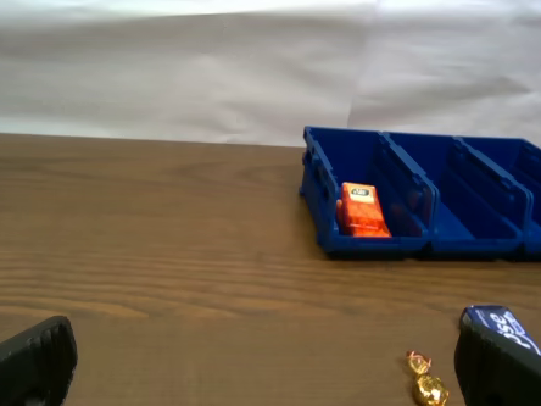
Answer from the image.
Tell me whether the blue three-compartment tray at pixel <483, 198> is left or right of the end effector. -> Right.
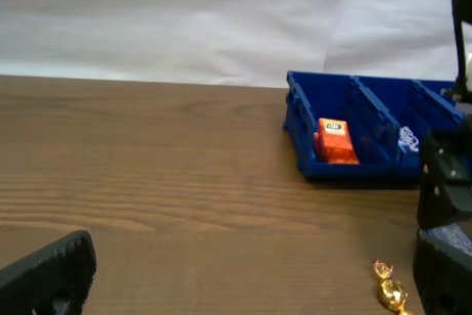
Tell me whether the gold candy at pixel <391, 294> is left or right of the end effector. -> Right.
